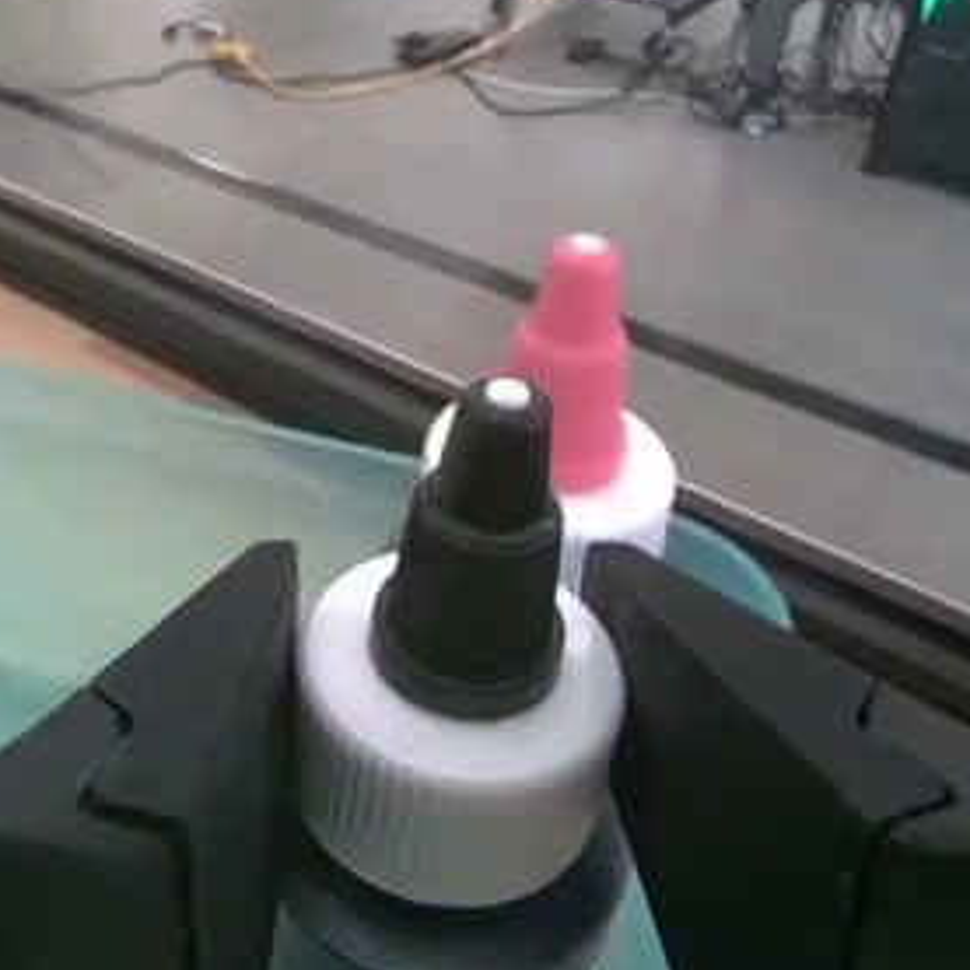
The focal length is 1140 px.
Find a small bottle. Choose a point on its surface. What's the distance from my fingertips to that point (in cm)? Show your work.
Where the fingertips would meet: pixel (443, 582), depth ~ 10.9 cm
Small bottle: pixel (456, 877), depth ~ 8.6 cm
Ahead = object depth - fingertip depth = 8.6 - 10.9 = -2.3 cm
Right of the fingertips ~ -0.1 cm
Down from the fingertips ~ 1.9 cm
Total distance = sqrt(ahead**2 + right**2 + down**2) = sqrt((-2.3)**2 + (-0.1)**2 + 1.9**2) = 3.0 cm
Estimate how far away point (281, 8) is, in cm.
314.3
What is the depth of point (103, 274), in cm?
31.7
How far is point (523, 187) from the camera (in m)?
2.31
